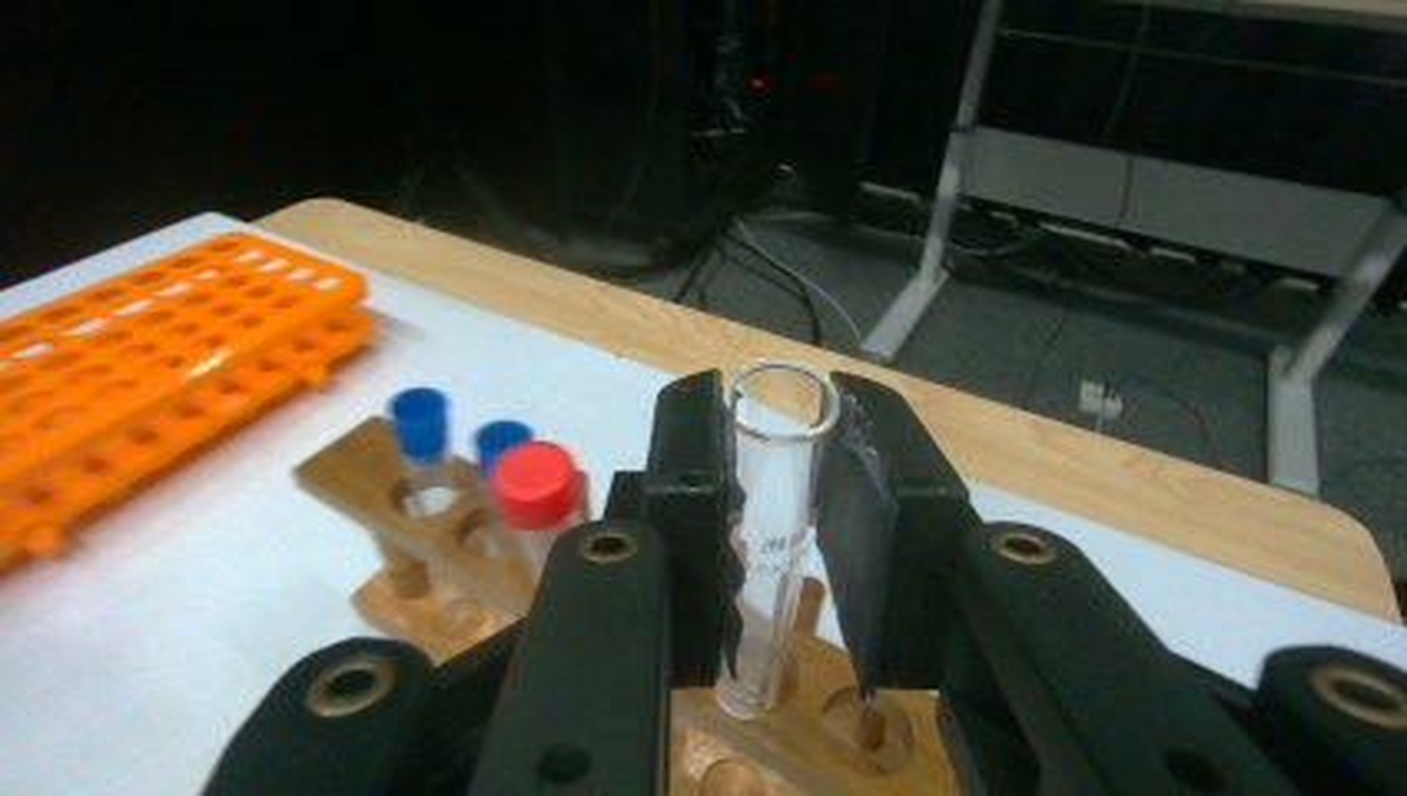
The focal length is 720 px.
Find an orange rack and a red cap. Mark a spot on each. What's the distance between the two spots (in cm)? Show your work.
Orange rack: at (157, 356), depth ≈ 34.8 cm
Red cap: at (535, 472), depth ≈ 17.3 cm
Difference across the image ≈ 22.8 cm
Depth difference = 34.8 - 17.3 = 17.5 cm
Distance = √(difference across the image² + depth difference²) = √(22.8² + 17.5²) = 28.7 cm
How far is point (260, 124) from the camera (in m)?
1.27
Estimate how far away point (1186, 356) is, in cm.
157.0
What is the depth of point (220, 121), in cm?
120.5
